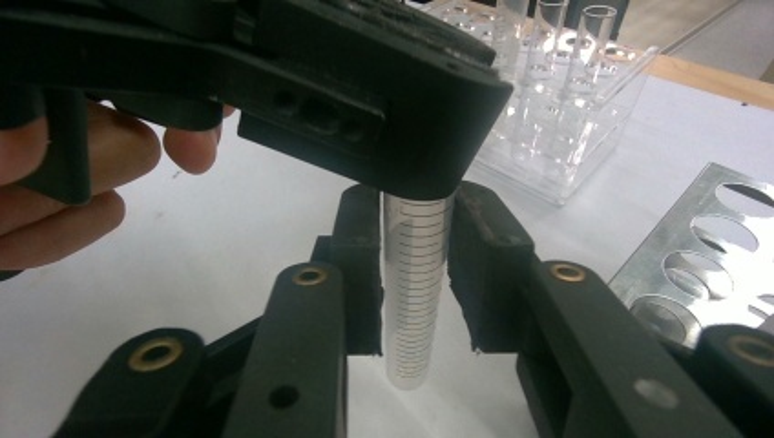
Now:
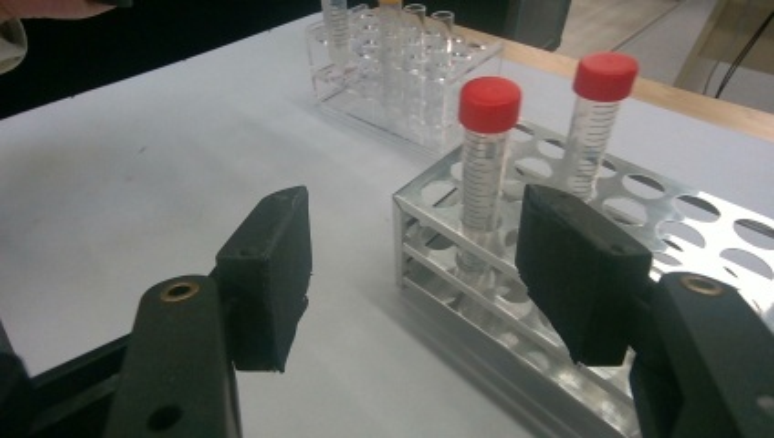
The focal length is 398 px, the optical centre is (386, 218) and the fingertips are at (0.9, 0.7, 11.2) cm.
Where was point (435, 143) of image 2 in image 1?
[549, 179]
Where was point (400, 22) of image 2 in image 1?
[515, 18]
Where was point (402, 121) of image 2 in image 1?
[504, 148]
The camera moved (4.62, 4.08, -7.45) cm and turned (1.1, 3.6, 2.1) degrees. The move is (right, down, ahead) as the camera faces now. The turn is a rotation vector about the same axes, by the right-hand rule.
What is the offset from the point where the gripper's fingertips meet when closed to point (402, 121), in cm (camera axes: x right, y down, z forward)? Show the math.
Match in image 1: (504, 148)
Lens distortion: small
Without the rotation = (504, 148) rotated by (-1.1, -3.6, -2.1) degrees = (474, 153)
Disparity in x = 474 - 402 = 72 px
Pixels from centre = 474 - 386 = 88 px
Depth = (focal length * move right - pixels from centre * move ahead) / disparity = (398 * 4.62 - 88 * (-7.45)) / 72 = (1838.76 - (-655.6)) / 72 = 2494.36 / 72 = 34.6 cm
Right of the camera = (x - centre x) * depth / focal length = (402 - 386) * 34.6 / 398 = 1.4 cm
Down from the camera = (y - centre y) * depth / focal length = (121 - 218) * 34.6 / 398 = -8.4 cm
From the fingertips = (right, down, depth) - fingertips = (1.4, -8.4, 34.6) - (0.9, 0.7, 11.2) = (0.5, -9.1, 23.4) cm
Would the fingertips close on that exact spot? no
